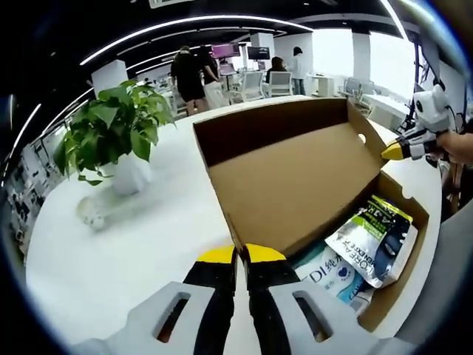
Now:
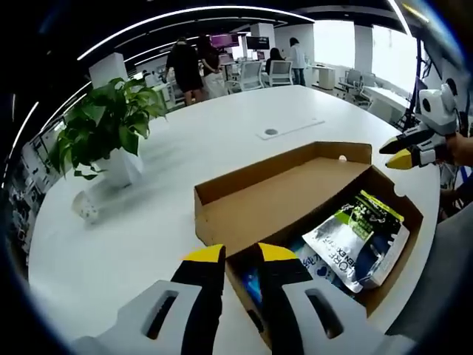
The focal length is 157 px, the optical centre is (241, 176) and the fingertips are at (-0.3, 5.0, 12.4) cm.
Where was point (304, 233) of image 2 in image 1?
[327, 236]
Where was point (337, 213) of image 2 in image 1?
[353, 217]
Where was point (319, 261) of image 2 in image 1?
[340, 262]
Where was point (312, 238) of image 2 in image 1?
[333, 241]
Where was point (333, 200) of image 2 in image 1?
[351, 204]
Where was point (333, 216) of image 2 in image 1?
[350, 220]
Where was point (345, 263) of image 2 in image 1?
[365, 262]
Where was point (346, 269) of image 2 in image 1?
[366, 267]
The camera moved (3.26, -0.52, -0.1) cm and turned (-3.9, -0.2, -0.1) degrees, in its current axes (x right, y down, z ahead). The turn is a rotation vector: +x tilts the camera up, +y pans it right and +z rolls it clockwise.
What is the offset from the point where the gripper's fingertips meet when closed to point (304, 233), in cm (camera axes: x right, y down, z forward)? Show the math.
Same point in image 1: (327, 236)
Lens distortion: too large to triangulate
Depth by eye ≈ 20.3 cm
Right of the camera ≈ 9.1 cm
Down from the camera ≈ 8.2 cm
Offset = (right, down, depth) − fingertips = (9.1, 8.2, 20.3) − (-0.3, 5.0, 12.4) = (9.4, 3.2, 7.9) cm
Between the fingers? no
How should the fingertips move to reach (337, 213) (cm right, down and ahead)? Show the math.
Same point in image 1: (353, 217)
Lens distortion: too large to triangulate
Depth by eye ≈ 20.4 cm
Right of the camera ≈ 14.7 cm
Down from the camera ≈ 5.7 cm
Offset = (right, down, depth) − fingertips = (14.7, 5.7, 20.4) − (-0.3, 5.0, 12.4) = (15.0, 0.7, 8.0) cm
Between the fingers? no
